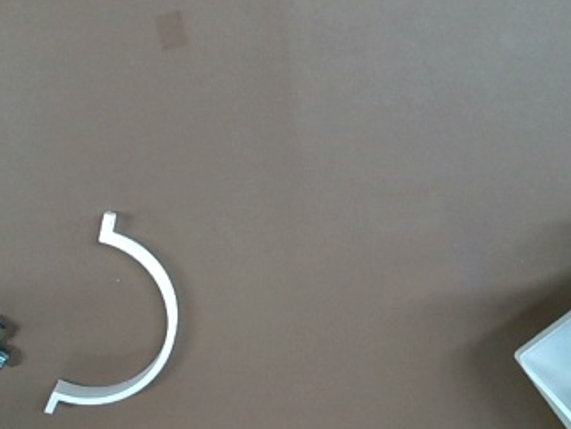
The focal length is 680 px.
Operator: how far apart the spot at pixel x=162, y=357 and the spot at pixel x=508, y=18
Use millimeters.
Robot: Around 422 mm, point to point.
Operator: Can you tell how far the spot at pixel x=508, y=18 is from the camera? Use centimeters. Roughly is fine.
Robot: Roughly 62 cm from the viewpoint.
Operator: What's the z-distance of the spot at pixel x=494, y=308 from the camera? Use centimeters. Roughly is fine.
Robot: I'd estimate 64 cm.
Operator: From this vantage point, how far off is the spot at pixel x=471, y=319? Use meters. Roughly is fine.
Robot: Roughly 0.64 m.
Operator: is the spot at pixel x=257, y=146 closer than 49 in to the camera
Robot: yes
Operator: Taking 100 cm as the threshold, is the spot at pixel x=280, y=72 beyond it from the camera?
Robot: no
